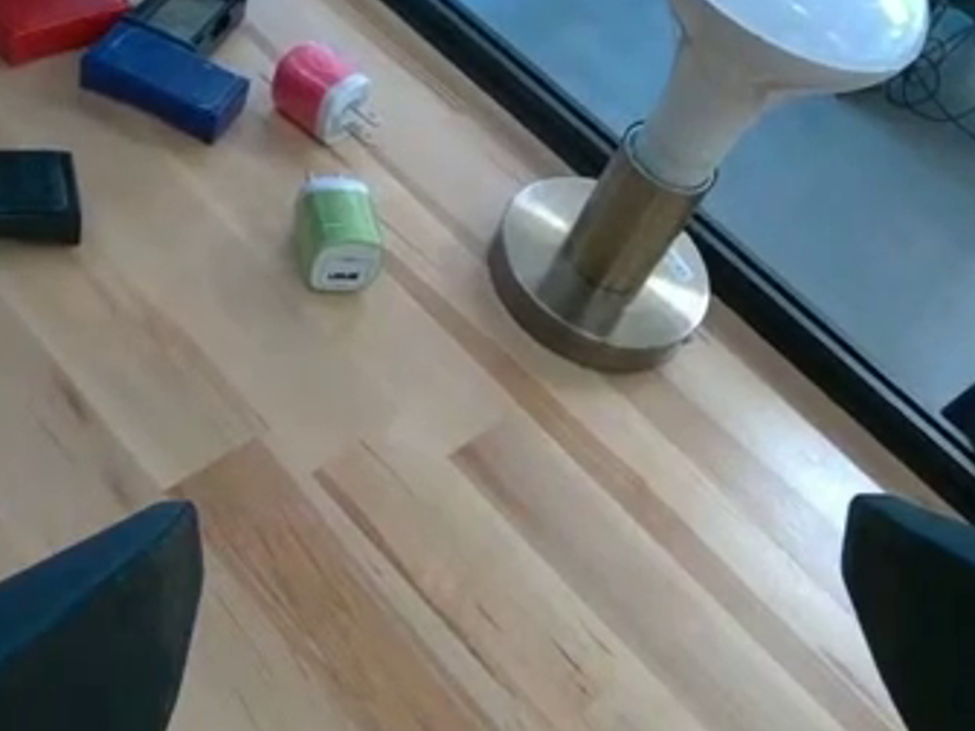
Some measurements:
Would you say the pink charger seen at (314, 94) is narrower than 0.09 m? yes
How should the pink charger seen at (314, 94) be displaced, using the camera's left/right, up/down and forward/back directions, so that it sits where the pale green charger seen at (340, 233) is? right: 0.018 m; down: 0.069 m; back: 0.054 m
